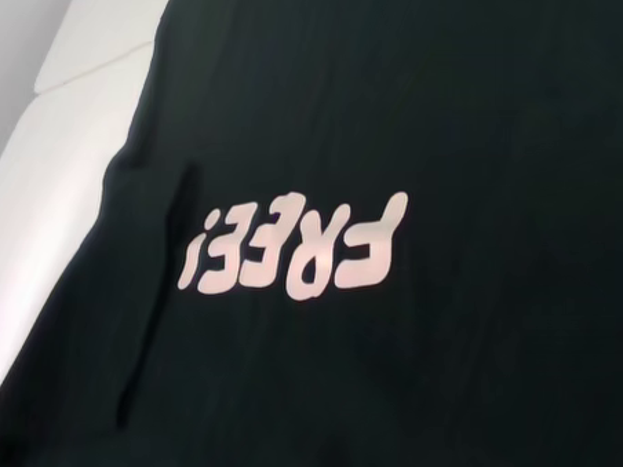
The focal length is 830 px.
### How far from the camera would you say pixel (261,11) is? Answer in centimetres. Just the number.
55.8

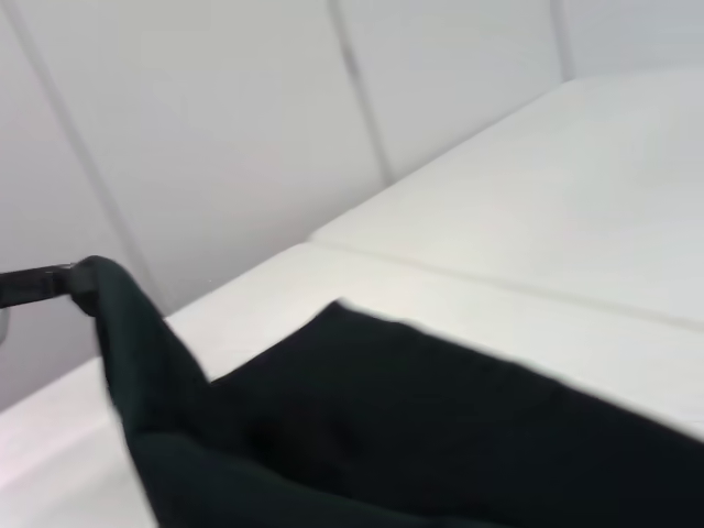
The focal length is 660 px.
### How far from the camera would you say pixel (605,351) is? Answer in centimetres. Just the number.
48.4

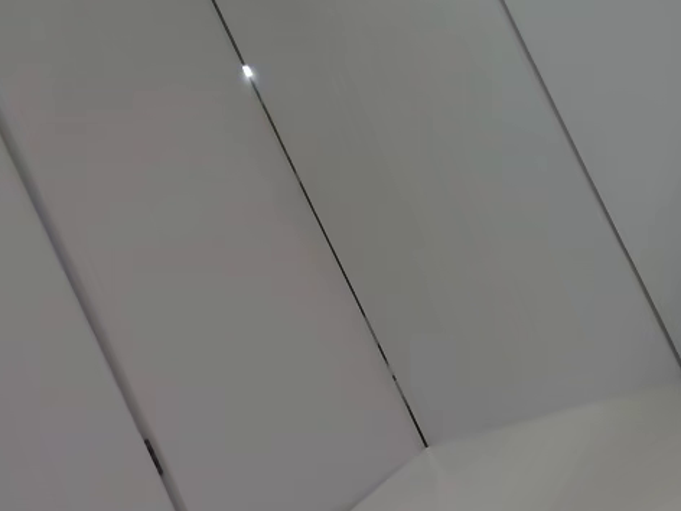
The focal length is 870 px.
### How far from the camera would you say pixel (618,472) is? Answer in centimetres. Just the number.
82.0

